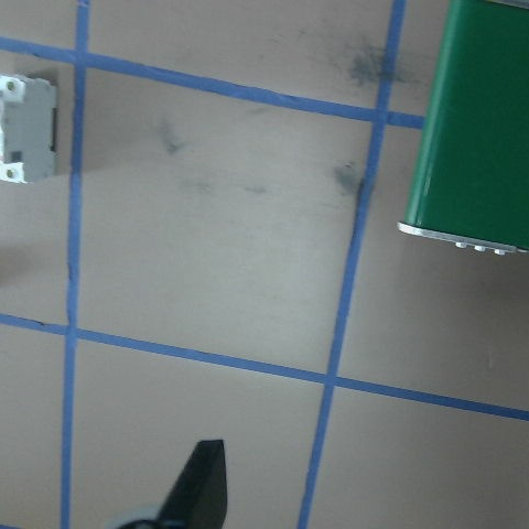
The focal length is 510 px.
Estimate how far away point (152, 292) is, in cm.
45.7
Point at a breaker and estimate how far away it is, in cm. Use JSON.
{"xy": [19, 104], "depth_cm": 36.8}
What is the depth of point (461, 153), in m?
0.344
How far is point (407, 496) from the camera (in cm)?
50.3
